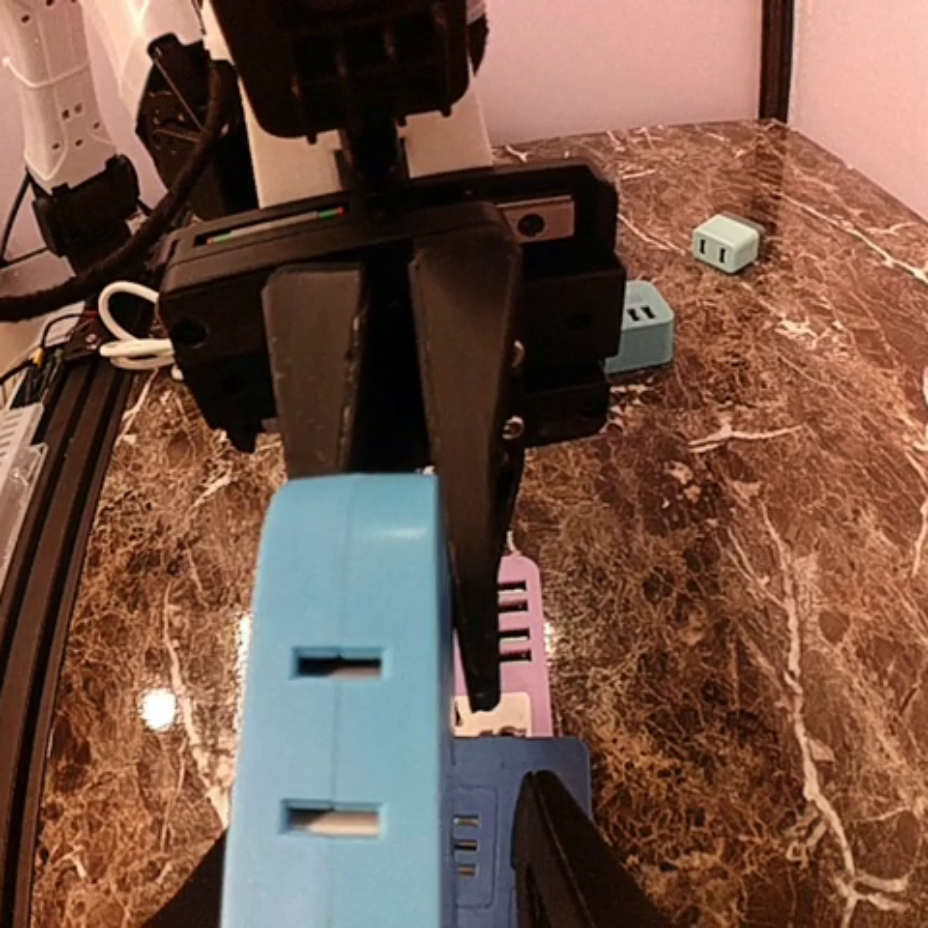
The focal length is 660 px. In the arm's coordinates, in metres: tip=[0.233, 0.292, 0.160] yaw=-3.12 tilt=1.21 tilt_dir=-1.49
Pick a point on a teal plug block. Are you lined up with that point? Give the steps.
Teal plug block: pixel (648, 323)
Going straight down, the gripper lands at: (452, 864)
Offset right in the image ≈ 0.119 m
Offset up in the image ≈ 0.278 m
Image right, in the arm's axes = (cos(yaw), sin(yaw)) = (cos(-3.12), sin(-3.12)) = (-1.000, -0.022)
Image up, in the arm's axes = (-sin(yaw), cos(yaw)) = (0.022, -1.000)
Move = offset right * image right + offset up * image up = 0.119 * (-1.000, -0.022) + 0.278 * (0.022, -1.000) = (-0.113, -0.281) m
Target = tip + move = (0.233, 0.292) + (-0.113, -0.281) = (0.120, 0.011) m
Distance to move = sqrt((-0.113)^2 + (-0.281)^2) = 0.303 m
Lined up (within 0.02 m)? 0.303 >= 0.02, so no
